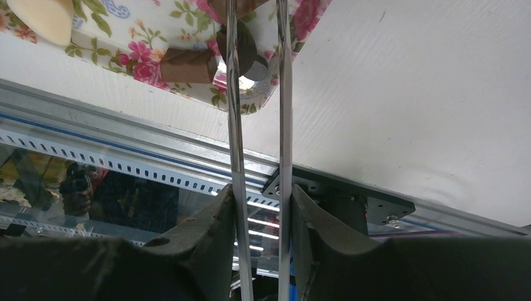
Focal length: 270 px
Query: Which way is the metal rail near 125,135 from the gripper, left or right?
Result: left
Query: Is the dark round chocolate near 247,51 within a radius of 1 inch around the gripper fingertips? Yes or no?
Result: no
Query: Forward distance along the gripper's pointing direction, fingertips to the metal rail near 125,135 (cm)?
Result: roughly 11.9 centimeters
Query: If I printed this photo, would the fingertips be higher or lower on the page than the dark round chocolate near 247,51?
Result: lower
